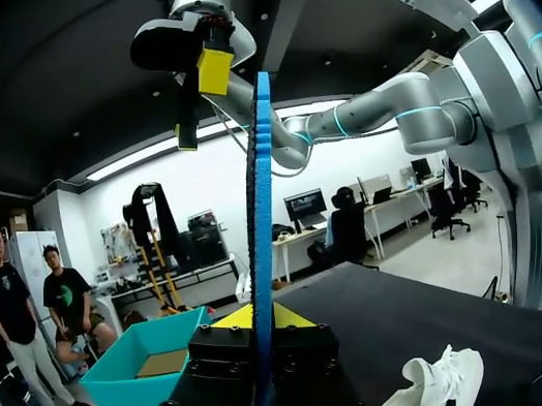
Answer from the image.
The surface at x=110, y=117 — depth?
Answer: 8.1 ft
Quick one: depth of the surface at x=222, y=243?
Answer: 8.8 ft
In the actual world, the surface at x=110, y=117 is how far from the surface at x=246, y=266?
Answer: 10.3 ft
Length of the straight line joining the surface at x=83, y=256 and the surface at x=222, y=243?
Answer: 7.7 ft
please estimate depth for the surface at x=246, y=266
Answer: 10.1 ft
